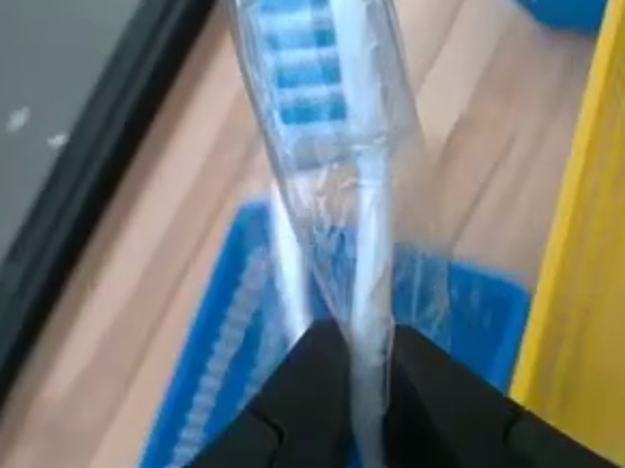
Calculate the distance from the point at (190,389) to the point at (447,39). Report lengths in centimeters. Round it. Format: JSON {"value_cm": 19}
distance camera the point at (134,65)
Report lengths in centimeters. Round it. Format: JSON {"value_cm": 37}
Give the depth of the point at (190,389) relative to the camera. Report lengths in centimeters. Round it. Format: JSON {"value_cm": 26}
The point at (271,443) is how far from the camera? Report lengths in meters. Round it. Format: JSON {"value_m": 0.07}
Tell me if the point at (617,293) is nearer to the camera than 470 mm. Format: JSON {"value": true}
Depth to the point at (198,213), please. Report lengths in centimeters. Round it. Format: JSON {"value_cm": 35}
